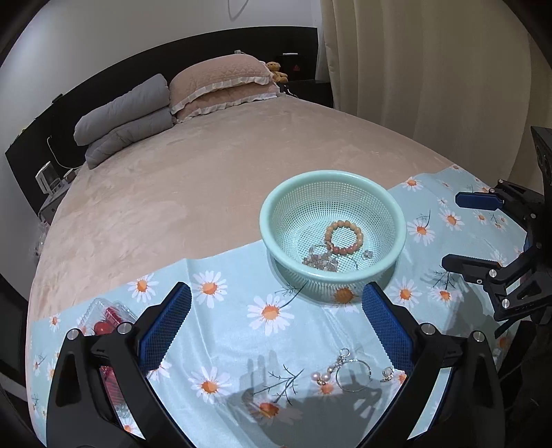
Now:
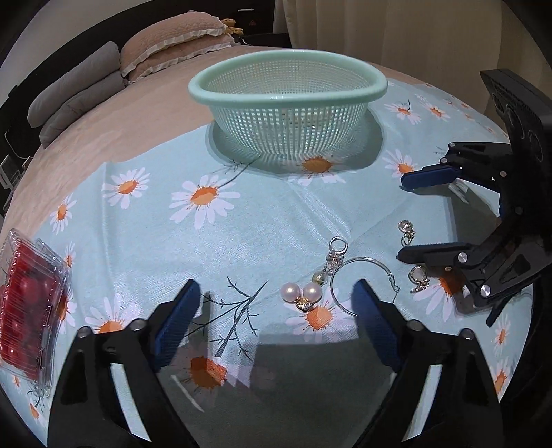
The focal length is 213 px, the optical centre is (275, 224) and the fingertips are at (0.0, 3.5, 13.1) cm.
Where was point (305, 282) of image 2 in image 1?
[323, 371]
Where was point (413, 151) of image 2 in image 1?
[417, 275]
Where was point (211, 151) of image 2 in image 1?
[272, 269]
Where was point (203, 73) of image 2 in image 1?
[268, 205]
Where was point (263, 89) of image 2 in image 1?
[313, 208]
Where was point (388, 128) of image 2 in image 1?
[403, 255]
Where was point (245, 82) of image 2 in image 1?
[299, 201]
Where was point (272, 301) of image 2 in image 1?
[305, 379]
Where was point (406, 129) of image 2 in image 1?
[418, 252]
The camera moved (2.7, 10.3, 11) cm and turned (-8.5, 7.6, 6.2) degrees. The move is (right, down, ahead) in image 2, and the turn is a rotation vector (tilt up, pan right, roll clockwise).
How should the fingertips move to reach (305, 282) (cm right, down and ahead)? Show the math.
Match in image 1: (323, 371)
Lens distortion: too large to triangulate
Estimated depth ≈ 12.7 cm
Right of the camera = (x − centre x) × depth / focal length = (305 − 275) × 12.7 / 213 = 1.8 cm
Down from the camera = (y − centre y) × depth / focal length = (282 − 224) × 12.7 / 213 = 3.5 cm
From the fingertips = (right, down, depth) − fingertips = (1.8, 3.5, 12.7) − (0.0, 3.5, 13.1) = (1.8, 0.0, -0.4) cm
Between the fingers? yes
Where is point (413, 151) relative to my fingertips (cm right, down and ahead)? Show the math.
Match in image 1: (417, 275)
Lens distortion: too large to triangulate
Estimated depth ≈ 20.3 cm
Right of the camera ≈ 16.3 cm
Down from the camera ≈ -8.7 cm
From the fingertips = (right, down, depth) − fingertips = (16.3, -8.7, 20.3) − (0.0, 3.5, 13.1) = (16.3, -12.2, 7.2) cm
Between the fingers? no
